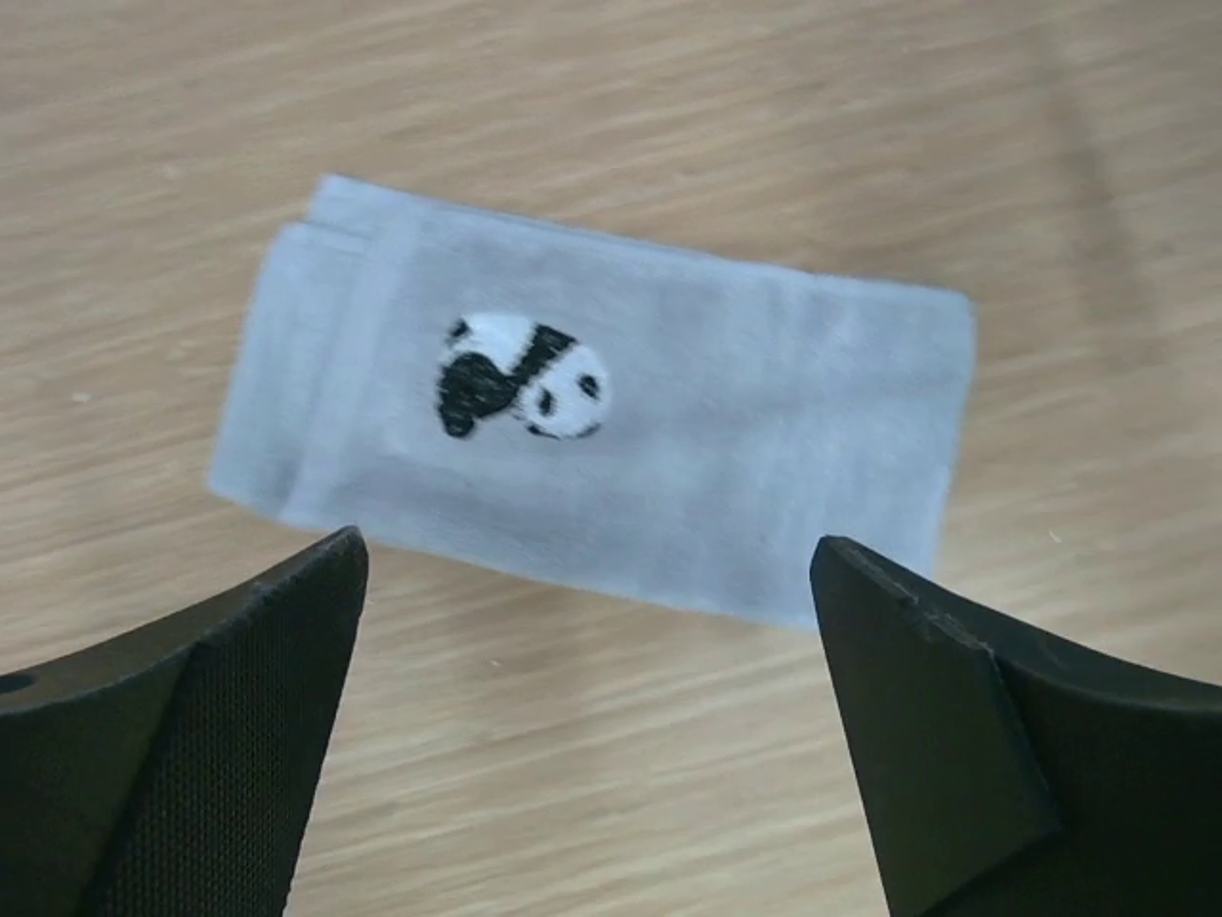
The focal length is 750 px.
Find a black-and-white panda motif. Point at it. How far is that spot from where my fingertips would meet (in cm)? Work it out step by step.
Where the fingertips would meet: at (595, 554), depth: about 14.9 cm
Black-and-white panda motif: at (510, 363), depth: about 29.2 cm
Ahead = object depth - fingertip depth = 29.2 - 14.9 = 14.3 cm
Right of the fingertips: about -3.6 cm
Down from the fingertips: about -5.7 cm
Distance = sqrt(ahead^2 + right^2 + down^2) = sqrt(14.3^2 + (-3.6)^2 + (-5.7)^2) = 15.8 cm
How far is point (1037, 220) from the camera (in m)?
0.29
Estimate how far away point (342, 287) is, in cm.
29.6
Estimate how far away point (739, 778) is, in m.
0.28
